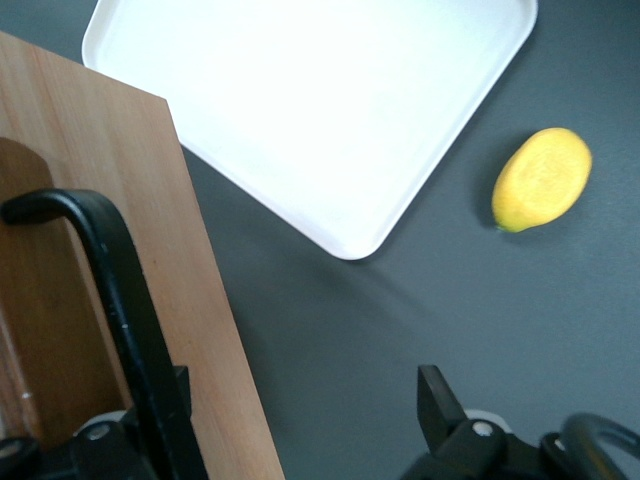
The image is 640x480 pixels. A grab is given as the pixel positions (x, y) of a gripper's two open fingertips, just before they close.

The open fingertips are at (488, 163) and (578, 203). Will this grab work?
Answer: Yes

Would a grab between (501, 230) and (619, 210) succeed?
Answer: No

